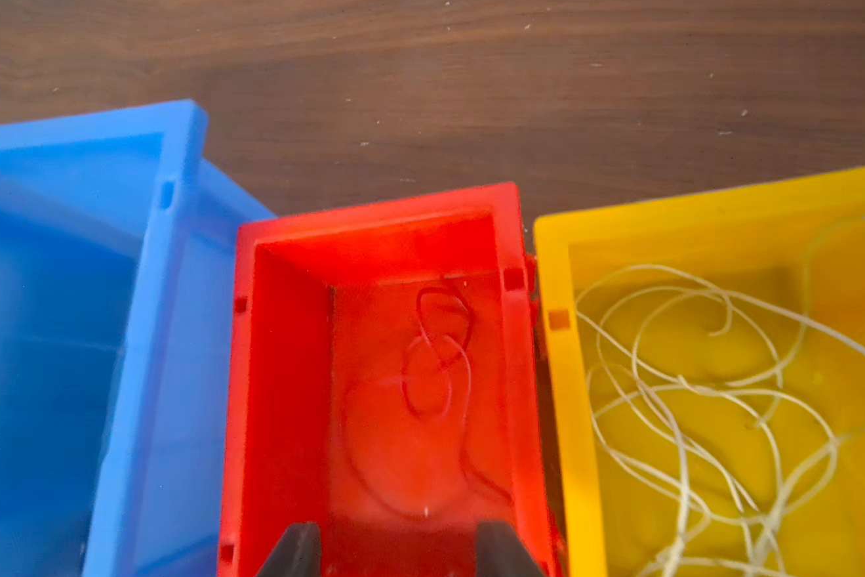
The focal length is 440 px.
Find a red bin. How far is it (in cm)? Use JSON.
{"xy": [273, 380], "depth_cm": 19.8}
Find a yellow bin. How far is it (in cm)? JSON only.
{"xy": [557, 380], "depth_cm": 15.0}
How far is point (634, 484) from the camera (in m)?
0.199
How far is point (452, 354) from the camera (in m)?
0.236
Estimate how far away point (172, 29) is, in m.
0.358
